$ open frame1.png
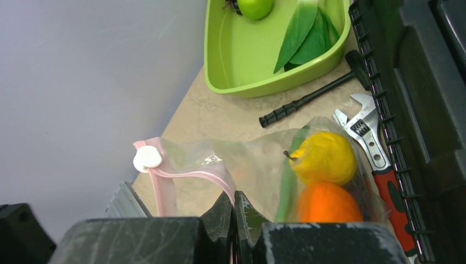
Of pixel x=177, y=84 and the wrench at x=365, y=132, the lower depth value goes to the wrench at x=365, y=132.
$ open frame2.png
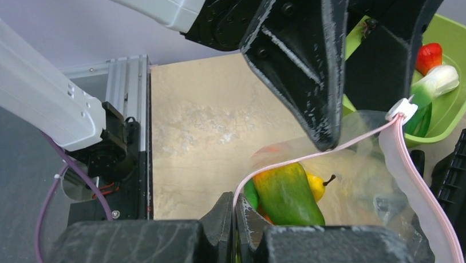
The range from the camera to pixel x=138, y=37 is 58.0 cm.
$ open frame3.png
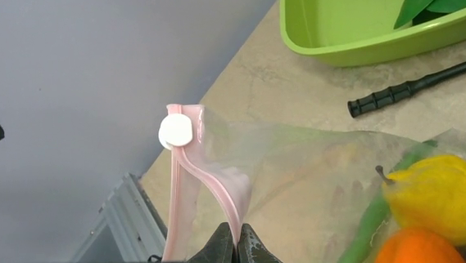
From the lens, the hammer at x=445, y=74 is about 38.7 cm away.
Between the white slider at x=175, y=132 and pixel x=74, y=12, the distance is 42.3 cm.
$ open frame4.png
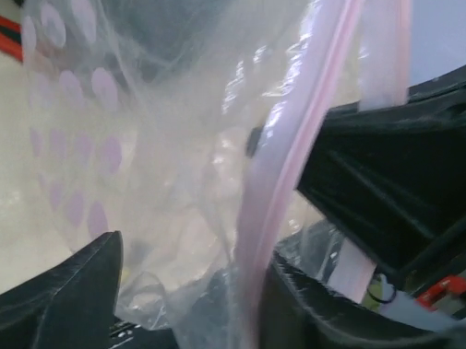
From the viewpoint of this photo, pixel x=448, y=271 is 13.5 cm away.
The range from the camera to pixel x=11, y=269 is 37.3 cm.
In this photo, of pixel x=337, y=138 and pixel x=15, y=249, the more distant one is pixel x=15, y=249.
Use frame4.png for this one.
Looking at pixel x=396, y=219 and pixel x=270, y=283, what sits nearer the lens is pixel x=270, y=283.
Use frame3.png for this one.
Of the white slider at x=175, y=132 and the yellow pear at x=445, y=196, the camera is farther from the yellow pear.
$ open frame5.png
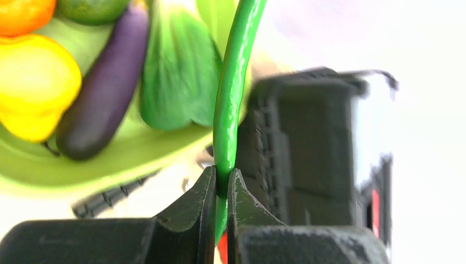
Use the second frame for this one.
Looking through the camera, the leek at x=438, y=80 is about 48.2 cm away.
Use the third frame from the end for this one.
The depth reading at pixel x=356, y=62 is 44.0 cm.
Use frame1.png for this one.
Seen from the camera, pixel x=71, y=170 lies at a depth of 54.9 cm.
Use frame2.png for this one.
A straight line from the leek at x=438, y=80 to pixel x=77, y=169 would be 67.3 cm long.
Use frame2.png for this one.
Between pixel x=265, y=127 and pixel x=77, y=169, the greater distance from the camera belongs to pixel x=265, y=127.
